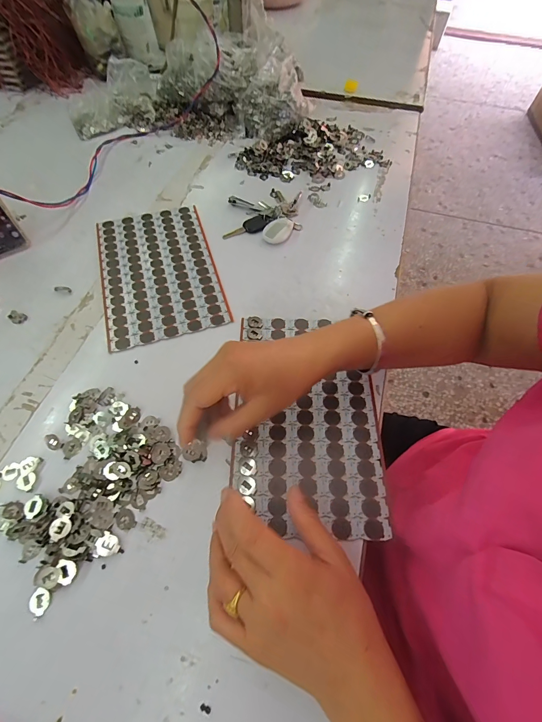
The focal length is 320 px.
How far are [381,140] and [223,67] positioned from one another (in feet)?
1.110

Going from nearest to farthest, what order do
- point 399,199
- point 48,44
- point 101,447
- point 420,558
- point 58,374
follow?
point 420,558
point 101,447
point 58,374
point 399,199
point 48,44

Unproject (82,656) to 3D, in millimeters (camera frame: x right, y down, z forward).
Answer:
(-149, 234, 256)

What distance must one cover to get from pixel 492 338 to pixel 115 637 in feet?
1.383

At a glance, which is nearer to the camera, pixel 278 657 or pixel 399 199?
pixel 278 657

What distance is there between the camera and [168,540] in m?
0.300

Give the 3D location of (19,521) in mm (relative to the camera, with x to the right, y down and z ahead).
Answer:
(-233, 149, 300)

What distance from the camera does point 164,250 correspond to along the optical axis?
0.485 metres

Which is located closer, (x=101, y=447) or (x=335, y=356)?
(x=335, y=356)

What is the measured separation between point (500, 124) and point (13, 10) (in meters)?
2.595

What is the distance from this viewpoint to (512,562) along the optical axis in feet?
0.615

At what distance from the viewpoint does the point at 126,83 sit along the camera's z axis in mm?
665

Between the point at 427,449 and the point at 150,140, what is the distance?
2.438ft

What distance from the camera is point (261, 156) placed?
60.7cm

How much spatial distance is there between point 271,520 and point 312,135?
0.680 meters

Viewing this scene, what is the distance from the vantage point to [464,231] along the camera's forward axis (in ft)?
5.352

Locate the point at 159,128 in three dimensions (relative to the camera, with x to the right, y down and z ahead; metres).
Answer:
(-0.225, -0.471, 0.656)

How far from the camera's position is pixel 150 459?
0.329 m

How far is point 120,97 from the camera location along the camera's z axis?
663 millimetres

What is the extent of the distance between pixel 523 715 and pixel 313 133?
783 mm

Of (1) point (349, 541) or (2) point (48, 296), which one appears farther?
(2) point (48, 296)

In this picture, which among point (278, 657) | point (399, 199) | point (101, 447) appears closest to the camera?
point (278, 657)

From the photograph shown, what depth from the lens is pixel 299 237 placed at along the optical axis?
504 mm
